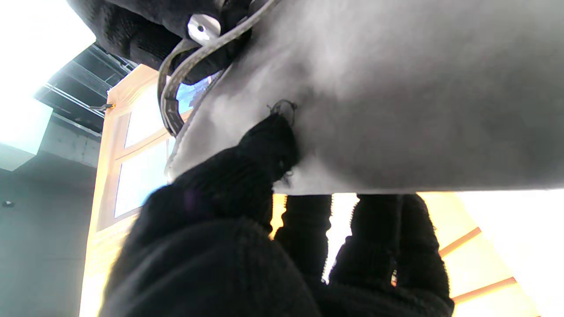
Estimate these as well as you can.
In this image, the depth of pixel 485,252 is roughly 0.431 m.
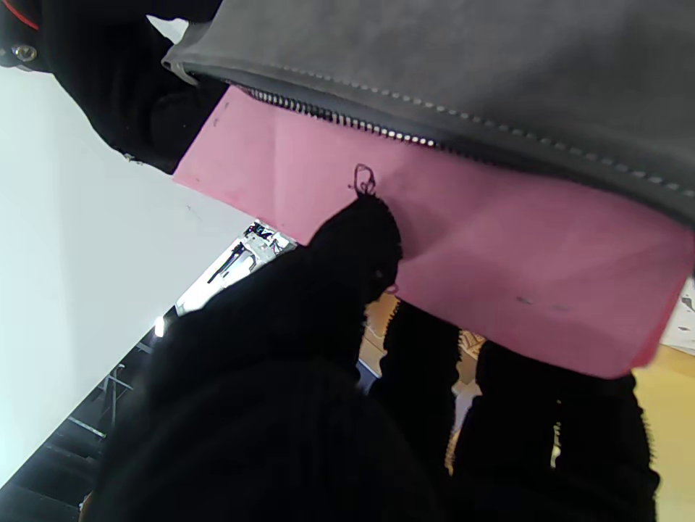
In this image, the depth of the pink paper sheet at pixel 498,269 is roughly 0.104 m.
